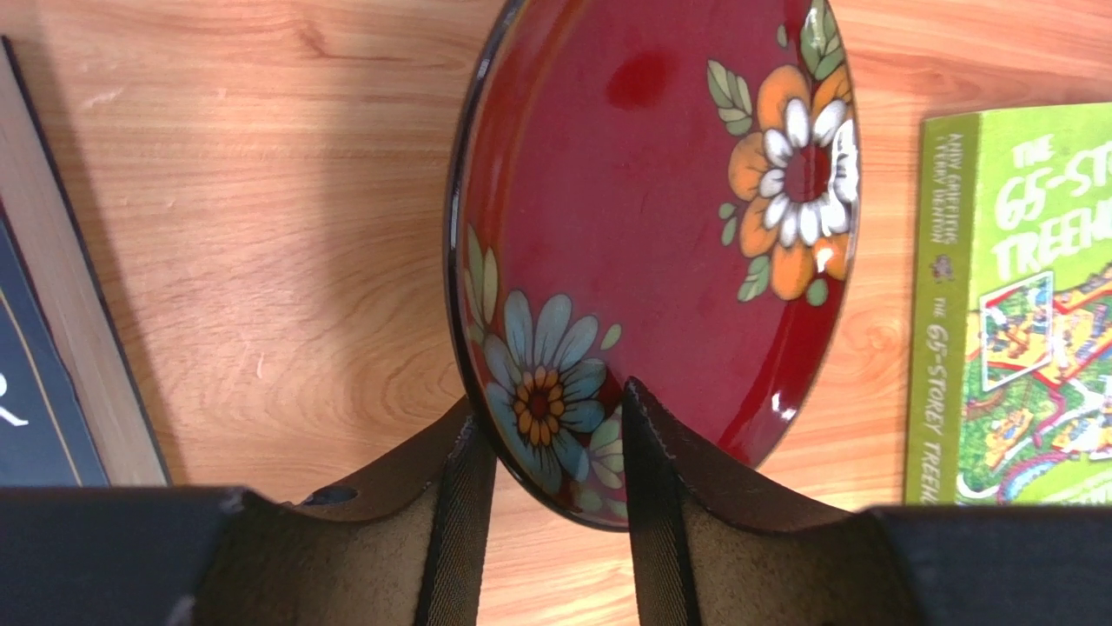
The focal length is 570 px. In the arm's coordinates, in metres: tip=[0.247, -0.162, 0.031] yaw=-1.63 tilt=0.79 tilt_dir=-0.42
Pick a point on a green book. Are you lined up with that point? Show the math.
Green book: at (1009, 402)
Spot straight below the gripper: (561, 390)
Error right in the image ≈ 0.191 m
Error up in the image ≈ -0.022 m
Image right, in the arm's axes = (cos(yaw), sin(yaw)) = (cos(-1.63), sin(-1.63)) = (-0.059, -0.998)
Image up, in the arm's axes = (-sin(yaw), cos(yaw)) = (0.998, -0.059)
Move = error right × image right + error up × image up = 0.191 × (-0.059, -0.998) + (-0.022) × (0.998, -0.059) = (-0.033, -0.189) m
Goal = tip + move = (0.247, -0.162) + (-0.033, -0.189) = (0.214, -0.351) m
Length of the move = √((-0.033)² + (-0.189)²) = 0.192 m
Lined up (within 0.02 m)? 0.192 ≥ 0.02, so no
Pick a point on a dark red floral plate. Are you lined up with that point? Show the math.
Dark red floral plate: at (654, 189)
Spot straight below the gripper: (561, 390)
Error right in the image ≈ 0.019 m
Error up in the image ≈ 0.051 m
Image right, in the arm's axes = (cos(yaw), sin(yaw)) = (cos(-1.63), sin(-1.63)) = (-0.059, -0.998)
Image up, in the arm's axes = (-sin(yaw), cos(yaw)) = (0.998, -0.059)
Move = error right × image right + error up × image up = 0.019 × (-0.059, -0.998) + 0.051 × (0.998, -0.059) = (0.050, -0.022) m
Goal = tip + move = (0.247, -0.162) + (0.050, -0.022) = (0.297, -0.184) m
Length of the move = √(0.050² + (-0.022)²) = 0.055 m
Lined up (within 0.02 m)? 0.055 ≥ 0.02, so no
